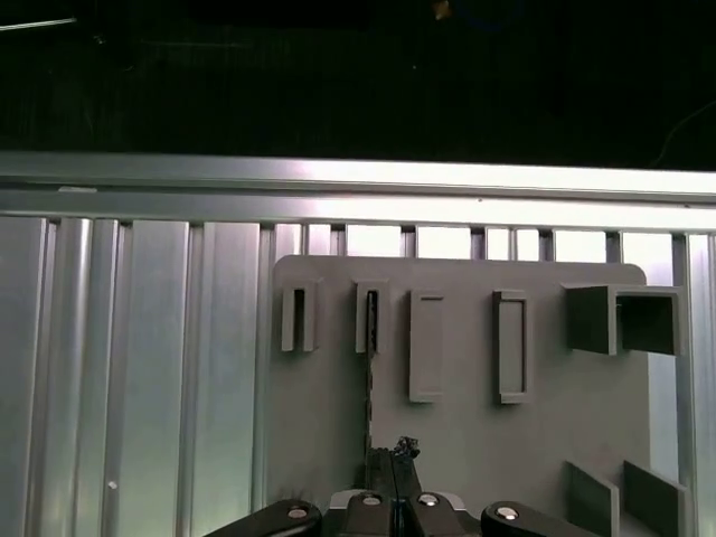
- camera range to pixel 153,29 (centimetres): 105.0
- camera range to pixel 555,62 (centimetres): 109.7
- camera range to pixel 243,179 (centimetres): 24.7
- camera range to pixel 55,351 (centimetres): 23.8
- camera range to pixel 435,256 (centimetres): 24.9
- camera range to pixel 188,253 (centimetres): 24.5
